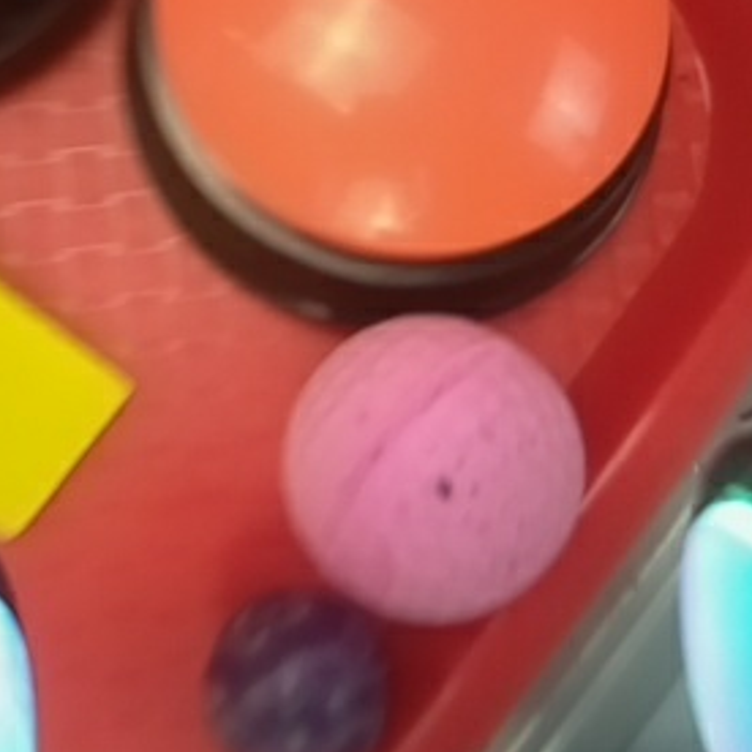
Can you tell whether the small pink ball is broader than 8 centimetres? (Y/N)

N

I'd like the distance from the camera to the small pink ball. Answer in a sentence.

Along the camera's viewing axis, the small pink ball is 10.8 centimetres out.

